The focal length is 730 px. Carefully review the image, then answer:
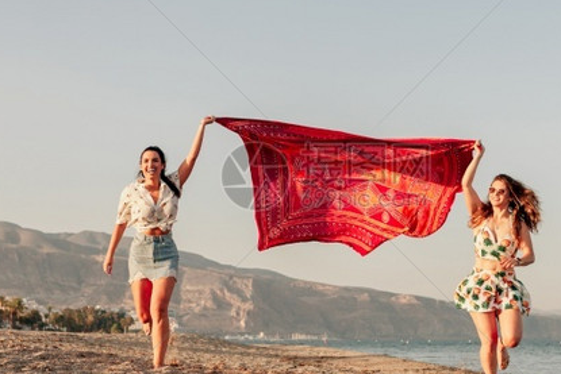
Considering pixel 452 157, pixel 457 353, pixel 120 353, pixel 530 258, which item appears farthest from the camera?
pixel 457 353

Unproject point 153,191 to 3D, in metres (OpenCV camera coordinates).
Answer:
(-1.47, 0.05, 8.67)

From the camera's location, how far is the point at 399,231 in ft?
34.0

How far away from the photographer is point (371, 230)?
10470 millimetres

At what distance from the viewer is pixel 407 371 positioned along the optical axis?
12.2 meters

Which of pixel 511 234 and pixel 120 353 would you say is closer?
pixel 511 234

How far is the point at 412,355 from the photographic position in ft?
188

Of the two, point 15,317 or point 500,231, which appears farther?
point 15,317

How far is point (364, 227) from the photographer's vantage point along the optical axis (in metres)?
10.5

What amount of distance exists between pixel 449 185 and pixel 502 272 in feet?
6.85

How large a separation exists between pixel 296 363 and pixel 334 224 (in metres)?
3.36

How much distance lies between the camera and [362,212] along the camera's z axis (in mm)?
10513

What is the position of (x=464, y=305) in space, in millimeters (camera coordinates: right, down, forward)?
(2165, 1398, 8477)

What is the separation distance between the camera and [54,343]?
14.2m

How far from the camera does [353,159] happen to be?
10.5 meters

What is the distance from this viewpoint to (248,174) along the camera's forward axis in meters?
10.5

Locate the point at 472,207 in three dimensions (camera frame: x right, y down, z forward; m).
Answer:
(2.34, 0.25, 8.75)

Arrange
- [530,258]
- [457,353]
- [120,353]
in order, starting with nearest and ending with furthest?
[530,258] → [120,353] → [457,353]

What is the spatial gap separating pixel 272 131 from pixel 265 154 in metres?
0.36

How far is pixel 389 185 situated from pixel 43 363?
512 cm

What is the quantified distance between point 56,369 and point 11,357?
51.2 inches

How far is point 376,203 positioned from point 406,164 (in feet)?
2.33

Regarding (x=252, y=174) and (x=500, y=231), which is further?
(x=252, y=174)
